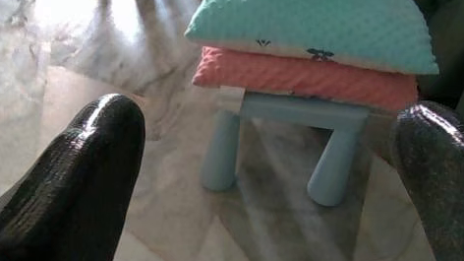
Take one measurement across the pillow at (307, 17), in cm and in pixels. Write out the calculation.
Physical size ≈ 42.9 cm
Endpoints: (202, 3), (429, 34)
Size in pixels = sqrt((429 - 202)^2 + (34 - 3)^2) = 229 px
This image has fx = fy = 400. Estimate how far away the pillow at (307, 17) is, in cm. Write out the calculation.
Distance from the camera = focal length * physical size / size in pixels = 400 * 42.9 / 229 = 74.9 cm
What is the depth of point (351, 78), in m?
0.767
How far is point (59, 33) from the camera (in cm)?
137.3
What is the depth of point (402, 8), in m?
0.778
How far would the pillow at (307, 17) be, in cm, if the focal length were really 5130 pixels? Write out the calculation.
Distance from the camera = focal length * physical size / size in pixels = 5130 * 42.9 / 229 = 961.0 cm
